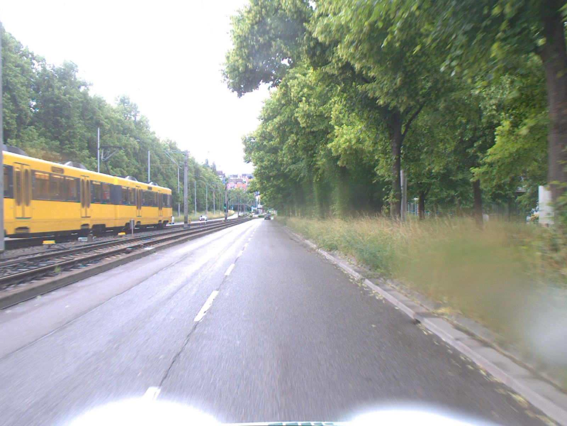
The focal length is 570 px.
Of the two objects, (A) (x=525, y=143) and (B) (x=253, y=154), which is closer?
(A) (x=525, y=143)

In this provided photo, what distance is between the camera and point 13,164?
71.8ft

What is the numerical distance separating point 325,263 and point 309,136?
13975mm

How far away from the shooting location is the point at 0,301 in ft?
28.4

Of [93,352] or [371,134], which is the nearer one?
[93,352]

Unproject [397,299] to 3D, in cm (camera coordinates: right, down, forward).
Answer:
(194, 141, 973)

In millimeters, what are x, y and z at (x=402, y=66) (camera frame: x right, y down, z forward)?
(2382, -2792, 11450)

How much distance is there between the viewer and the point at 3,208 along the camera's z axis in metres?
17.5

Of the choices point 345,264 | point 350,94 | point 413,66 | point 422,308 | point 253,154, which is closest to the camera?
point 422,308

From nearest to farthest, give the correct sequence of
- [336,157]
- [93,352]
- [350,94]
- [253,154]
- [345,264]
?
[93,352], [345,264], [350,94], [336,157], [253,154]

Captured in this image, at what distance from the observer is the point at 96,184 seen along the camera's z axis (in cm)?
3142

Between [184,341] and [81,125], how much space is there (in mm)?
58747

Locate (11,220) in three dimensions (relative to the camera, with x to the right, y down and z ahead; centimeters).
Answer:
(-1019, 29, 2143)

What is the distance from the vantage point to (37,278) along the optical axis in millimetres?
12192

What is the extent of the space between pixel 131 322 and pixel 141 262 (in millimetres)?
9151

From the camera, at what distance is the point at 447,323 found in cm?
757

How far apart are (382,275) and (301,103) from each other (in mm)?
13994

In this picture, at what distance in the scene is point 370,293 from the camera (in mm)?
11050

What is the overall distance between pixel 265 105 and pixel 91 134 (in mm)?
44313

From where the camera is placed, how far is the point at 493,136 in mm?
23551

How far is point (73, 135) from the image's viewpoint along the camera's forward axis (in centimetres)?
6067

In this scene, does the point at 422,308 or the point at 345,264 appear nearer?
the point at 422,308

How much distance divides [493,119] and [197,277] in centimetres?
1531
